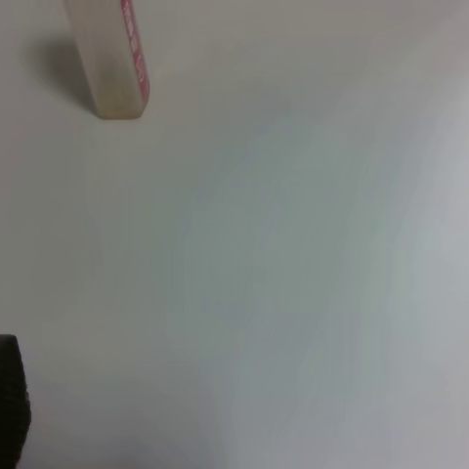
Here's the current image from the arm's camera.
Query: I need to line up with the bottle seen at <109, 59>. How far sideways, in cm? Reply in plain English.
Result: In the left-right direction, the bottle seen at <109, 59> is displaced from the claw by 11.6 cm to the left.
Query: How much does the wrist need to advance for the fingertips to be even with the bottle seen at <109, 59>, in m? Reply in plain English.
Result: Ignoring sideways offset, the bottle seen at <109, 59> is ahead of the fingertips along the tool axis by 0.368 m.
